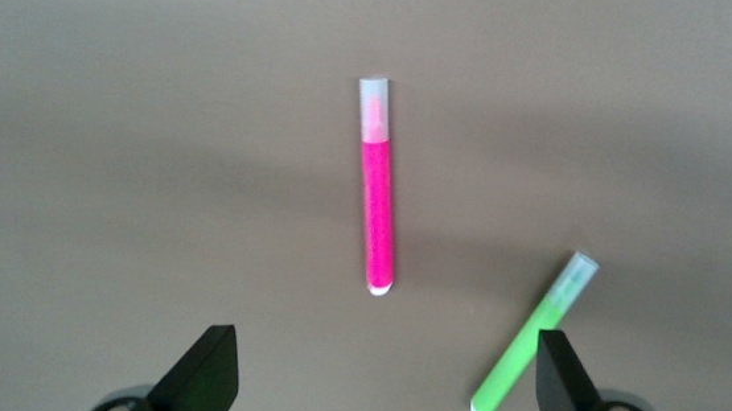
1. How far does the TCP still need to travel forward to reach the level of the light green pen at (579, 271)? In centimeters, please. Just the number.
13.7
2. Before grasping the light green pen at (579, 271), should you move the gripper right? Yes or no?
yes
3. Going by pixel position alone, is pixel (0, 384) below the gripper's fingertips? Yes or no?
yes
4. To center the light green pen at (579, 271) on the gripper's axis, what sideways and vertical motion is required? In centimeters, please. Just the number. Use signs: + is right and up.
[10.3, -2.6]
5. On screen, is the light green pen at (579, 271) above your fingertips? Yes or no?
yes
